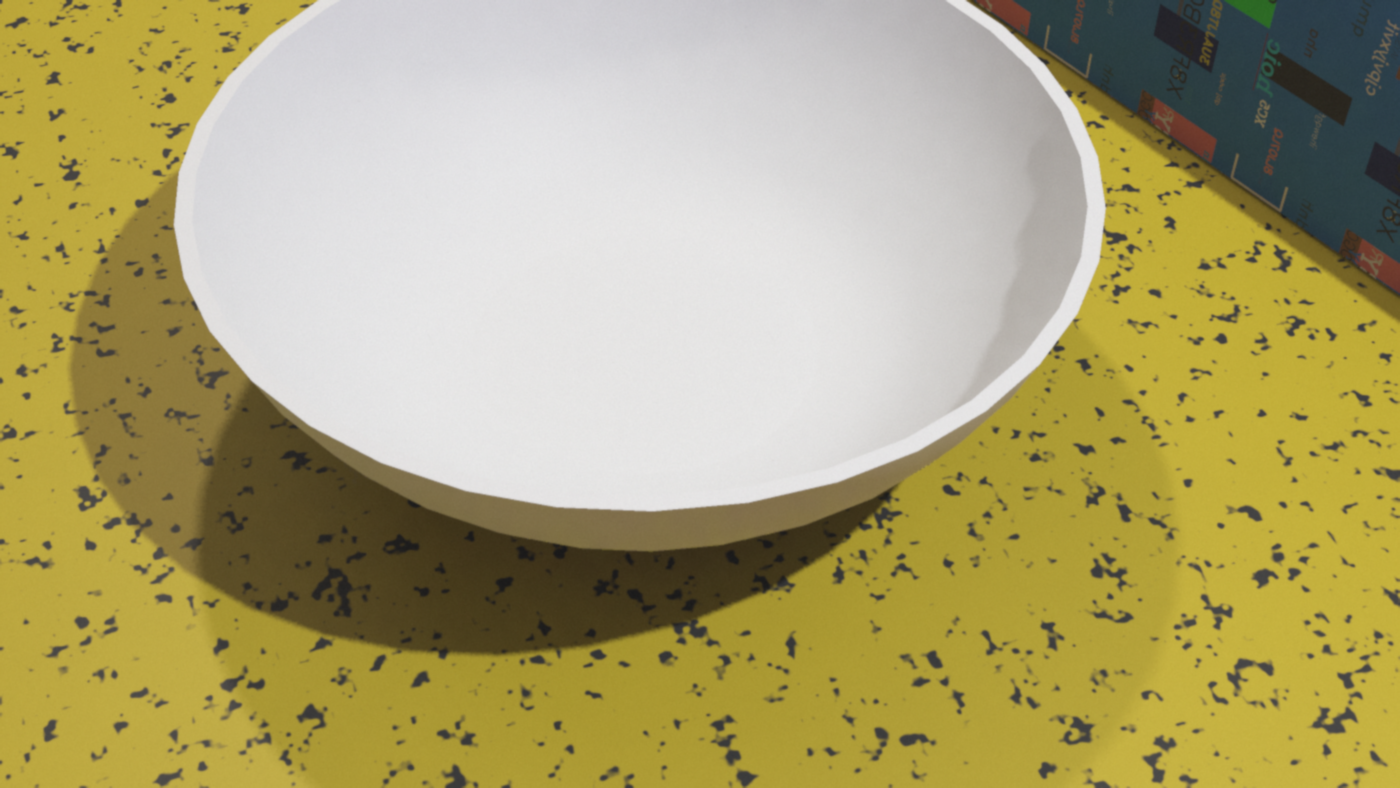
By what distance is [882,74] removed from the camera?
39.1cm

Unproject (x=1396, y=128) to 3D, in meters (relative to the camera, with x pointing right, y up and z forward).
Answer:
(0.134, 0.051, 0.373)

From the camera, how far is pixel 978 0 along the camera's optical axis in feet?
1.513

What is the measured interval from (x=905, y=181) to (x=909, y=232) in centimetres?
1.1

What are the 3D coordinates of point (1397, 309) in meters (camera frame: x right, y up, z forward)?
(0.140, 0.017, 0.389)

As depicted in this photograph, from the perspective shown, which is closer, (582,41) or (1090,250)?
(1090,250)

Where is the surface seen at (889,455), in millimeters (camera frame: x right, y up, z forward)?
(29, -9, 294)

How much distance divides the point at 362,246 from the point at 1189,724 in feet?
0.581

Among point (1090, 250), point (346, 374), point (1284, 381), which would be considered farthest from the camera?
point (1284, 381)

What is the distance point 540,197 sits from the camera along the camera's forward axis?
15.74 inches

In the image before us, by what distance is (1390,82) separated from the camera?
0.370 meters

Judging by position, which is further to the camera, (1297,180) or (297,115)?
(1297,180)

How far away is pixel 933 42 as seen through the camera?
383mm

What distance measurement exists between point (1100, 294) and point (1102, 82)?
6.9 cm

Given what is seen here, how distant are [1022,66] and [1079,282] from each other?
0.061m

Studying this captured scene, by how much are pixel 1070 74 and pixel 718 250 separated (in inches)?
4.13

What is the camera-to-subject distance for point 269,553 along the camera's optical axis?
34.2cm

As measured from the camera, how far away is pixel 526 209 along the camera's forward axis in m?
0.398

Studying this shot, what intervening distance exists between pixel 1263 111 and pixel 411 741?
0.217m

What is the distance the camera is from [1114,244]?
1.320ft

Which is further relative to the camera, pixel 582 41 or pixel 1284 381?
pixel 582 41

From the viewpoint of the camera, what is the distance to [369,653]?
12.86 inches

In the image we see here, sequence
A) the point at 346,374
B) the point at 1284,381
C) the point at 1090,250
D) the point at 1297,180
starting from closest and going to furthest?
the point at 1090,250 < the point at 346,374 < the point at 1284,381 < the point at 1297,180
